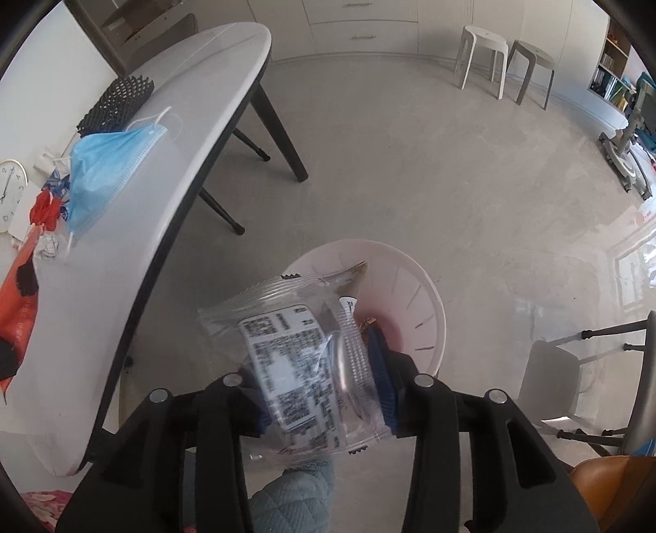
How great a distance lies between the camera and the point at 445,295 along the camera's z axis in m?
0.803

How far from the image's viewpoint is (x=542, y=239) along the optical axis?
78.4cm

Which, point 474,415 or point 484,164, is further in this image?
point 484,164

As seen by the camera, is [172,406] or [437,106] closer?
[172,406]

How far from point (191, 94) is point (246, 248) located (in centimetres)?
81.8

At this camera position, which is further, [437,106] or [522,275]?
[437,106]

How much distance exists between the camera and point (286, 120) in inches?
48.55

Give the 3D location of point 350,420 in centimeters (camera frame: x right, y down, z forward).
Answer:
(0.9, 5.8, 8.6)

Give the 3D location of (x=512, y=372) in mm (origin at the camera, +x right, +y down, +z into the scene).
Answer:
(663, 365, 667)

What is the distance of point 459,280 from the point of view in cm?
80.9

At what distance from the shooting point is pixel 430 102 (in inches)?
44.13

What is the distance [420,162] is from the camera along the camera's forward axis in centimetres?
99.3

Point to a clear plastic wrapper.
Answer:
(304,365)

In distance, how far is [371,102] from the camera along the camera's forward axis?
1176mm

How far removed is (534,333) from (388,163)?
93.4 centimetres

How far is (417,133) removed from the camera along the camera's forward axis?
1.052m

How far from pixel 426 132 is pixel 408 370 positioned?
1288mm

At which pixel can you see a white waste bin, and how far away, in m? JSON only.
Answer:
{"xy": [427, 295], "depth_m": 0.333}

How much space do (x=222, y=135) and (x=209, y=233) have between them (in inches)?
39.95
